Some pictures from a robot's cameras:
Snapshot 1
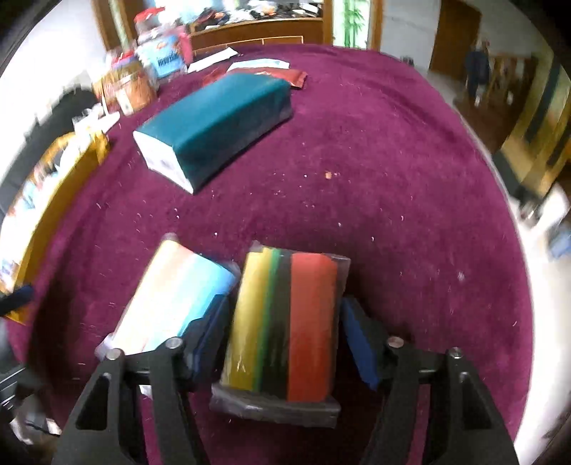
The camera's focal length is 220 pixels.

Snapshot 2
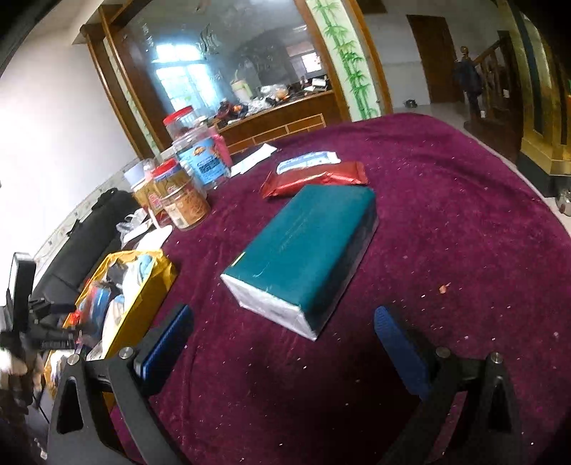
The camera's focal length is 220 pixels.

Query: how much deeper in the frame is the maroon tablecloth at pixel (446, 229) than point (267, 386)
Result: 1.8 inches
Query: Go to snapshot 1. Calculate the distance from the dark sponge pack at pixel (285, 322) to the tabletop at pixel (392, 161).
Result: 7.5 inches
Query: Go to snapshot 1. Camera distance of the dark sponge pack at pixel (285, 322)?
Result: 3.8 inches
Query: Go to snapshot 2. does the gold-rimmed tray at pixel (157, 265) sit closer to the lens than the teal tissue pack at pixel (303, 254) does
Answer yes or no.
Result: no
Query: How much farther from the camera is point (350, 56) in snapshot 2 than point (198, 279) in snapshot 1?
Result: 29.7 inches
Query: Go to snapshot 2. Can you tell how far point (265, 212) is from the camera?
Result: 13.6 inches
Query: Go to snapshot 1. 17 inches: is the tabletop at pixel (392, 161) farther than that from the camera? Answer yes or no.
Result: no
